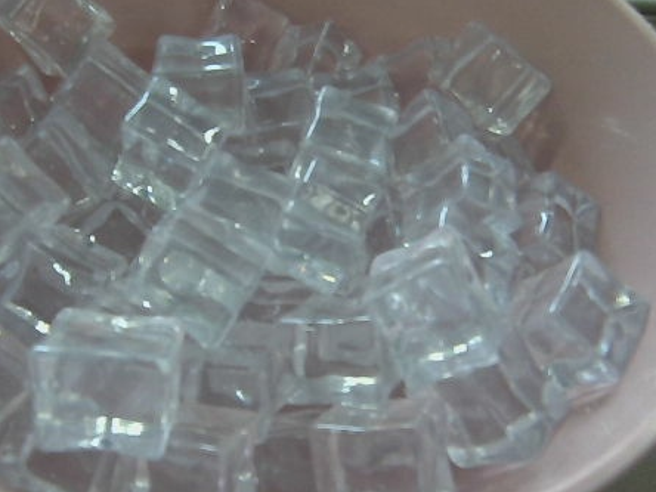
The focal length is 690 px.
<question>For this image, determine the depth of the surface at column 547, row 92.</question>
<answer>about 20.4 centimeters</answer>
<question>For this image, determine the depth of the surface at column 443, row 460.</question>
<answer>about 14.4 centimeters</answer>
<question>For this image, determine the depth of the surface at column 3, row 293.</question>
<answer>about 15.0 centimeters</answer>
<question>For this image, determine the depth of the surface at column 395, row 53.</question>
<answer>about 21.7 centimeters</answer>
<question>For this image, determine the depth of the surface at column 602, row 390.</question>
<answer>about 14.6 centimeters</answer>
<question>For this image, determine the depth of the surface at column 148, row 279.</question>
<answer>about 15.1 centimeters</answer>
